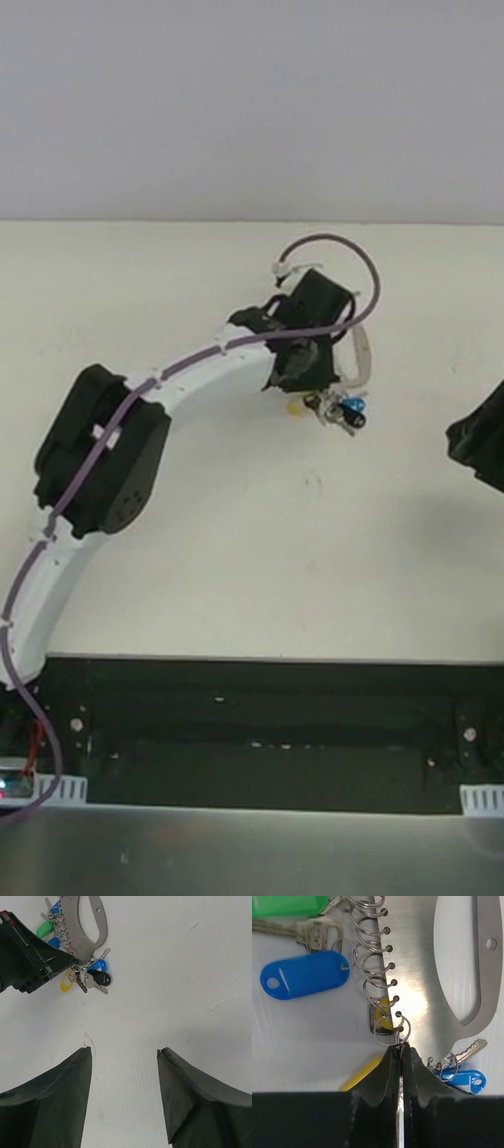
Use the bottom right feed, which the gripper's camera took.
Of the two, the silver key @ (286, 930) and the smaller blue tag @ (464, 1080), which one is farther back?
The smaller blue tag
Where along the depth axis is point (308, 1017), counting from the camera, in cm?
14 cm
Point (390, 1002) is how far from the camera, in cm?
14 cm
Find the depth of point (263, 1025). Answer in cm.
14 cm
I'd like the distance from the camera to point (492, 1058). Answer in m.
0.16 m
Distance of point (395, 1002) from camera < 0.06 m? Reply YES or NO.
NO
